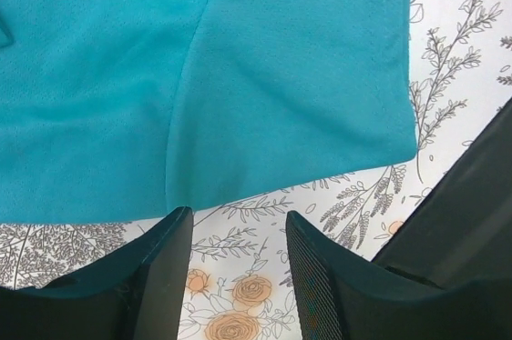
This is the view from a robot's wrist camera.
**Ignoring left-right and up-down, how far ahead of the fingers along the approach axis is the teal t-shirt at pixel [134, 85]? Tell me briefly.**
Estimated 59 mm.

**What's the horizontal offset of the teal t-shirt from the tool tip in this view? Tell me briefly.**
Approximately 49 mm to the left.

